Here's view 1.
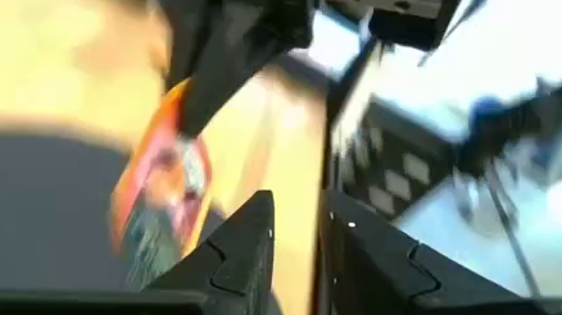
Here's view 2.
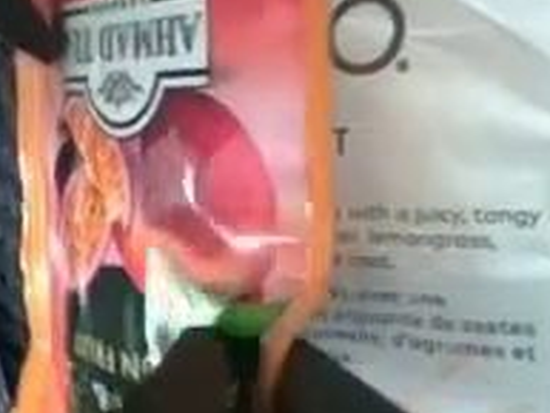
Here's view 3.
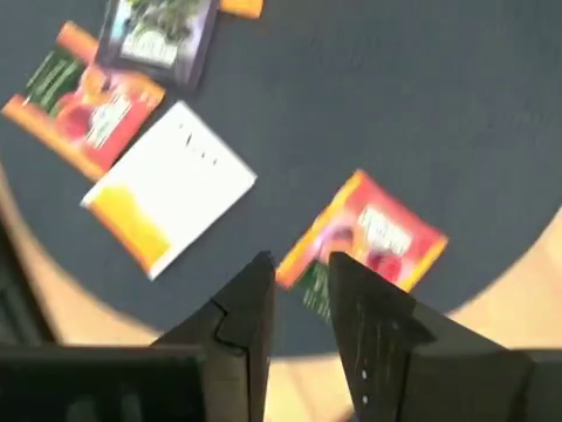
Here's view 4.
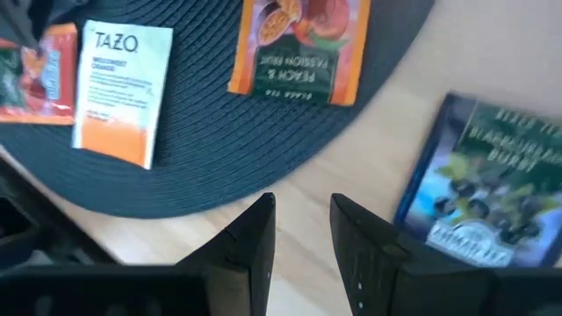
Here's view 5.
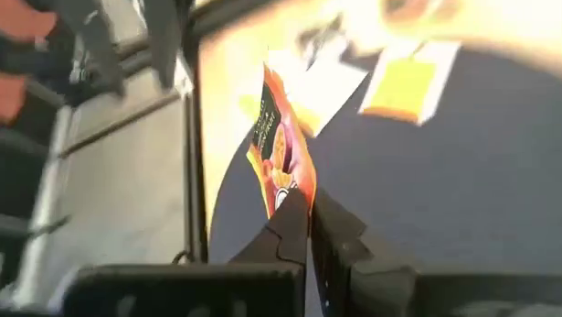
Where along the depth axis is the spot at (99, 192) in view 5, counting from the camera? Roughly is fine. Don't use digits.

One thousand seven hundred twenty-two millimetres.

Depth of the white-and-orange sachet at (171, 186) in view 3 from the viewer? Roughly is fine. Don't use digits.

Two hundred seventeen millimetres.

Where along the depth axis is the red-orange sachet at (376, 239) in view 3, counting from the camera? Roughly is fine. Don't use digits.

Two hundred sixteen millimetres.

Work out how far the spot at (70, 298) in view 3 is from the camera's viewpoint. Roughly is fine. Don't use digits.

Two hundred twenty-two millimetres.

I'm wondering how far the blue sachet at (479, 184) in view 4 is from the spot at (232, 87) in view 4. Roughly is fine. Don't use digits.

One hundred twenty-six millimetres.

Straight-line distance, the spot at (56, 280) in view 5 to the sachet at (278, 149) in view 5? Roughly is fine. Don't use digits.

One thousand nine hundred ninety-three millimetres.

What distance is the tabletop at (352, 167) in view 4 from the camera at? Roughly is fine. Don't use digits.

One hundred forty millimetres.

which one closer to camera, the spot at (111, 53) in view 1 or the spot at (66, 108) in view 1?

The spot at (66, 108) in view 1.

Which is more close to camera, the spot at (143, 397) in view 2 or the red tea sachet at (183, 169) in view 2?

The spot at (143, 397) in view 2.

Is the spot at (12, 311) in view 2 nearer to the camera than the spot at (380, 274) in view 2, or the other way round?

The spot at (380, 274) in view 2.

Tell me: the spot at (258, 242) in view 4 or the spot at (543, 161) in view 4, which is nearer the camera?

The spot at (258, 242) in view 4.

